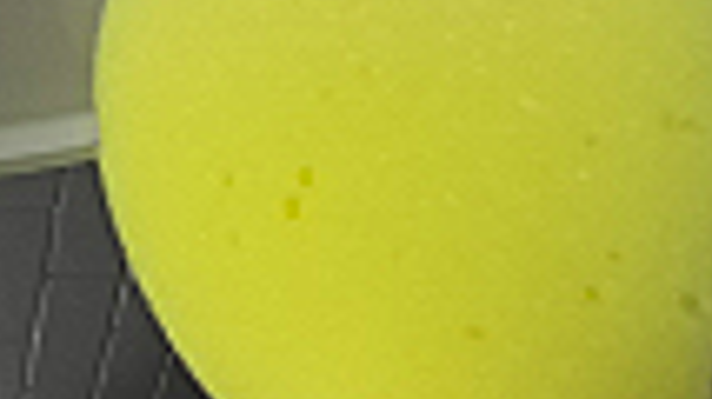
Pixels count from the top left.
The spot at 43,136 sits 0.227 m from the camera.
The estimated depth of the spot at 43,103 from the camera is 0.229 m.
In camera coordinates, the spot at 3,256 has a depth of 0.561 m.
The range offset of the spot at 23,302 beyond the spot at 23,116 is 0.367 m.
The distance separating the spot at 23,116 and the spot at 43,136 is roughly 0.011 m.
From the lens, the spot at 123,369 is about 0.707 m away.
